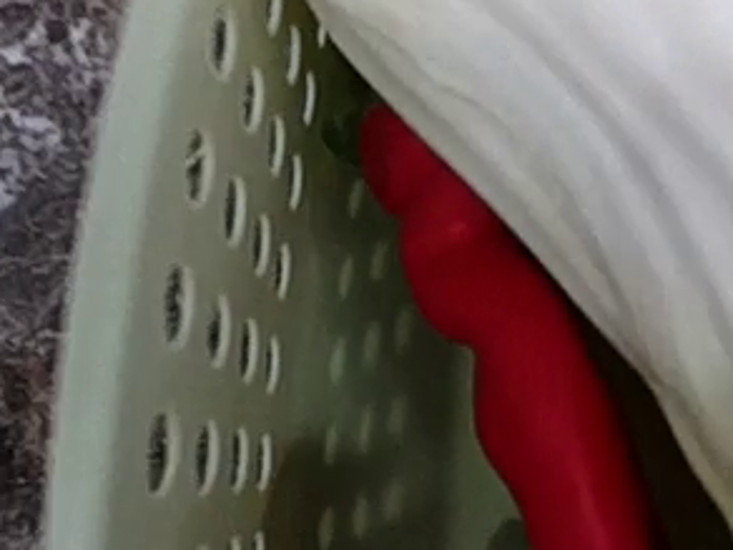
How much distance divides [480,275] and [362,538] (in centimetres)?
7.2

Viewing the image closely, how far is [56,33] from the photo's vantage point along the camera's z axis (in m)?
0.173

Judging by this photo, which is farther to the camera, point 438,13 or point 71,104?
point 71,104

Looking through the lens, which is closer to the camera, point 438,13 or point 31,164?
point 438,13

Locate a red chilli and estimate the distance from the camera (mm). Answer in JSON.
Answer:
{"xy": [558, 485], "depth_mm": 86}

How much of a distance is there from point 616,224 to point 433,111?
2.3cm

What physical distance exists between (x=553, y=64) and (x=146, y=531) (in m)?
0.059

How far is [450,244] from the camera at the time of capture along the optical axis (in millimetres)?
94

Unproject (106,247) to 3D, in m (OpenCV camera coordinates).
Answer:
(-0.023, -0.003, 0.075)

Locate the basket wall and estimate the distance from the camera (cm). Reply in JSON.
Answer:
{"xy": [181, 511], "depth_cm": 8.9}

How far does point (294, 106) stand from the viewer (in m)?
0.114

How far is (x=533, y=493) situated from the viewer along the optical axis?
0.289 feet

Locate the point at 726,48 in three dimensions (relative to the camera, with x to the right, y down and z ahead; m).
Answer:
(0.031, -0.020, 0.069)

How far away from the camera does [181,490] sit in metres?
0.090

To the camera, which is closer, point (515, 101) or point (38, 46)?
point (515, 101)

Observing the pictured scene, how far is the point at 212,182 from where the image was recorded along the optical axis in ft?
0.300

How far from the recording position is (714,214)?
0.231 ft

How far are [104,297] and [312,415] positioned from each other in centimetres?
7.4

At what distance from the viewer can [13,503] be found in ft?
0.499
